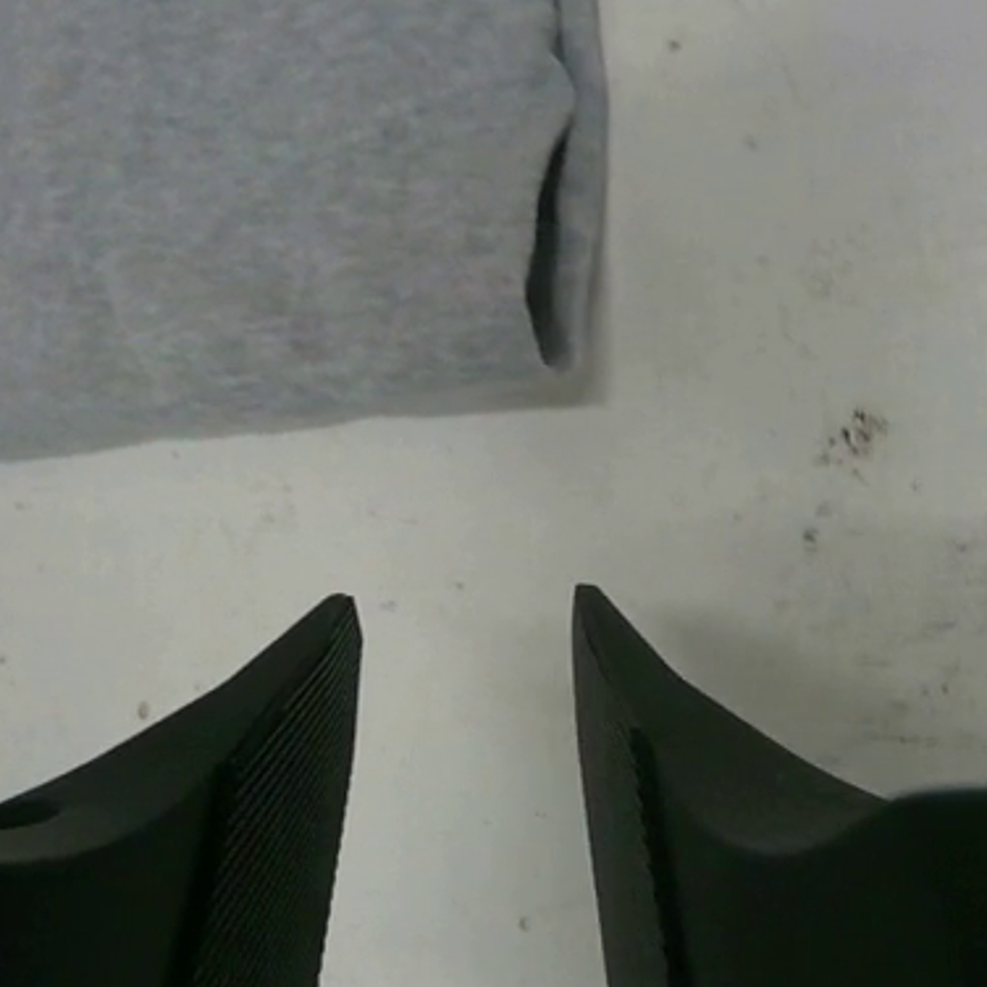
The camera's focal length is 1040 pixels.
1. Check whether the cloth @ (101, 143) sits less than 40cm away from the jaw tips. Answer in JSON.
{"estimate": true}
